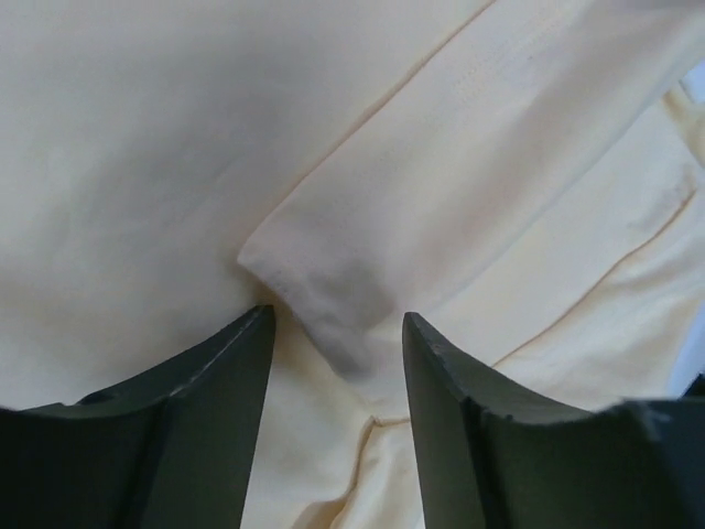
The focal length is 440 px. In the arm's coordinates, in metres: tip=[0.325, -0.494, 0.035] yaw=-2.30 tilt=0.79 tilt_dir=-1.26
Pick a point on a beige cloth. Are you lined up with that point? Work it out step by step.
Beige cloth: at (490, 160)
Going straight down, the gripper lands at: (325, 311)
Offset right in the image ≈ 0.071 m
Offset up in the image ≈ 0.054 m
Image right, in the arm's axes = (cos(yaw), sin(yaw)) = (cos(-2.30), sin(-2.30)) = (-0.666, -0.746)
Image up, in the arm's axes = (-sin(yaw), cos(yaw)) = (0.746, -0.666)
Move = offset right × image right + offset up × image up = 0.071 × (-0.666, -0.746) + 0.054 × (0.746, -0.666) = (-0.007, -0.089) m
Goal = tip + move = (0.325, -0.494) + (-0.007, -0.089) = (0.318, -0.583) m
Distance to move = √((-0.007)² + (-0.089)²) = 0.089 m
Lined up (within 0.02 m)? 0.089 ≥ 0.02, so no
